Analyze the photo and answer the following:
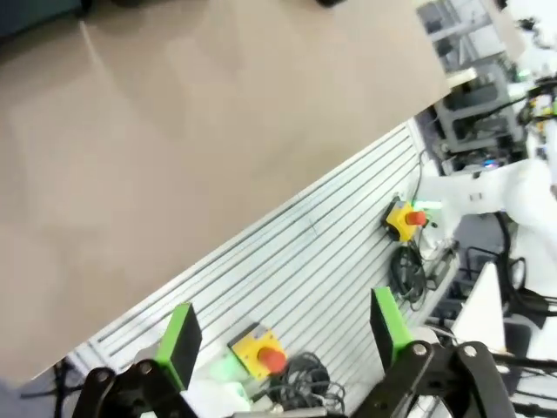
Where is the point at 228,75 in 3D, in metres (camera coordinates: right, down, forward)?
(-0.076, -0.198, 0.420)

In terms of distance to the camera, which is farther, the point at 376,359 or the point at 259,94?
the point at 376,359

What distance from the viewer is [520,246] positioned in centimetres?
283.6

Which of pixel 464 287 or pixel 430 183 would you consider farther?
pixel 464 287

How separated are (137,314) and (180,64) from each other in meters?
0.39

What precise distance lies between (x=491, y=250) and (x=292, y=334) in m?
3.17

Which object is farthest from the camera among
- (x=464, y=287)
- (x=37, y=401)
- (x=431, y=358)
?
(x=464, y=287)

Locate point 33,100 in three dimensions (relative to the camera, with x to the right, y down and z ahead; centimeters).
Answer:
(-29.2, -13.3, 27.3)

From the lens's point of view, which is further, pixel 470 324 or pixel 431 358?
pixel 470 324

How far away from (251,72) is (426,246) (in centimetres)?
71.1

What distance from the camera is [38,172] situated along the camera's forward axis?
0.28 meters

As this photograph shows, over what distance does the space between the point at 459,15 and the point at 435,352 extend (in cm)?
407.2

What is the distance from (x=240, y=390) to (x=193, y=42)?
58.2 centimetres

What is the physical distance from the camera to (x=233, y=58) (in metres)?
0.42

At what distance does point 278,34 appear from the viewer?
472 mm

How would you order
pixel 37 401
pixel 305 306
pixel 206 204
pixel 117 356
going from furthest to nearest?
pixel 37 401
pixel 305 306
pixel 117 356
pixel 206 204

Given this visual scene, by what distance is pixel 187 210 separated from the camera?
38.4 centimetres

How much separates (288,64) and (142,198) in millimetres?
316

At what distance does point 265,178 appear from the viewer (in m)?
0.45

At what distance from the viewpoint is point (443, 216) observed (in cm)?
80.8

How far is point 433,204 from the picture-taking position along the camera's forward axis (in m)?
0.81

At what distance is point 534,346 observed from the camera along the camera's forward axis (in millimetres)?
1624

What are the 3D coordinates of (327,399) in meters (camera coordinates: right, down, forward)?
(0.108, 0.431, 0.645)
